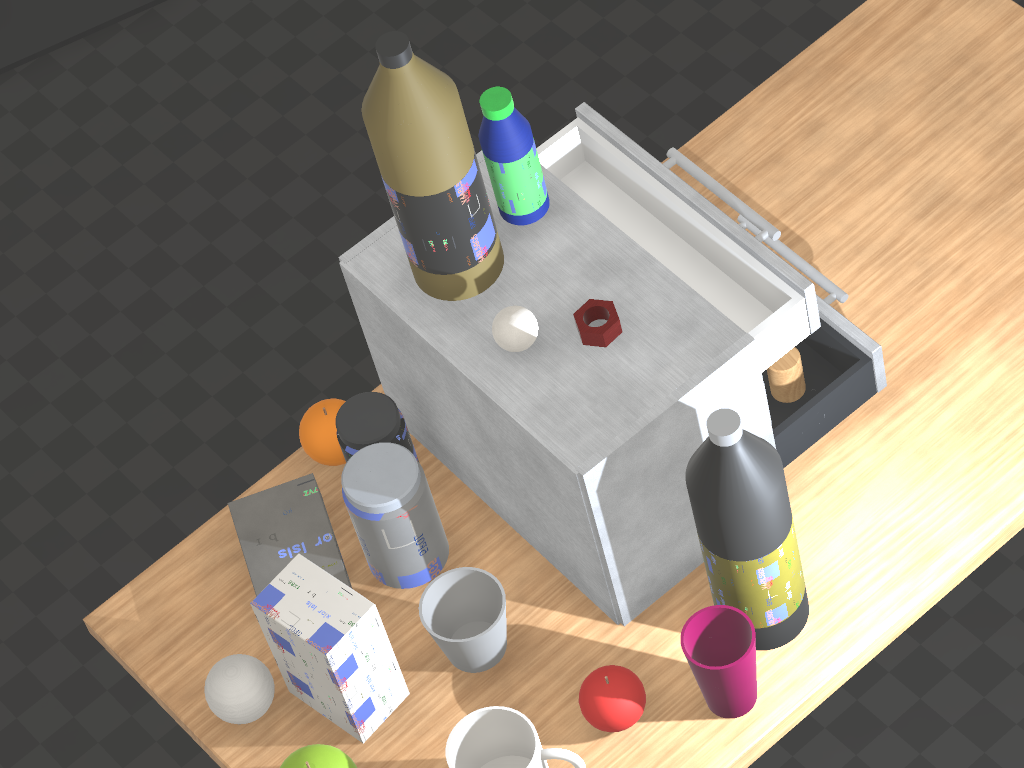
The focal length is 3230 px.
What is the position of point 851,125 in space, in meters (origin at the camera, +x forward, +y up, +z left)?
(3.413, 0.273, -0.358)

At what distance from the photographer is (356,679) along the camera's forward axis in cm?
299.9

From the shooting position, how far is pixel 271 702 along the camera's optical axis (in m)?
3.08

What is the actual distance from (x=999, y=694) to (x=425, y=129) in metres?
1.41

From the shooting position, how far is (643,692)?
3004mm

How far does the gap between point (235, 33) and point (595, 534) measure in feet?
6.62

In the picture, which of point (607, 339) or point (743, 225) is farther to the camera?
point (743, 225)

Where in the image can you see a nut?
[593, 314]

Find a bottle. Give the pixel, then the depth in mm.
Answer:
(431, 174), 2890 mm

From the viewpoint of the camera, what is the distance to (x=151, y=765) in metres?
4.08

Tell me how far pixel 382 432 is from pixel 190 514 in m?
1.24

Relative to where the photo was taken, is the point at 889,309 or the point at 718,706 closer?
the point at 718,706

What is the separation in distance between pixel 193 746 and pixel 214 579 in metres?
0.92

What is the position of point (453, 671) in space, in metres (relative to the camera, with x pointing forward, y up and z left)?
(3.096, -0.275, 0.056)

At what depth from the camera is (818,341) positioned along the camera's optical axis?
3.21 m

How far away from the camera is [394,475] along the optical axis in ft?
10.05

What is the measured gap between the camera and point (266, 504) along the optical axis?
126.08 inches

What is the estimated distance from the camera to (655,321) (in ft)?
9.78

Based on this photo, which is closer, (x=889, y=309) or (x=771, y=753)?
(x=889, y=309)
